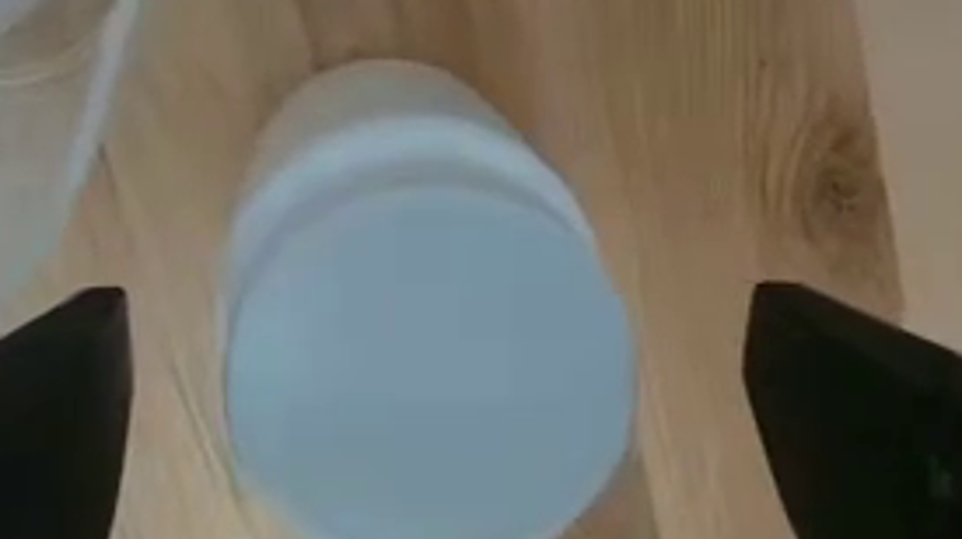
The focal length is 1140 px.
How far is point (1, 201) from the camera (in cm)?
16.4
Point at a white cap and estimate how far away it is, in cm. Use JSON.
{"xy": [428, 386], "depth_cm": 9.6}
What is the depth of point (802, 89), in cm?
16.4
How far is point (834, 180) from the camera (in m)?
0.17
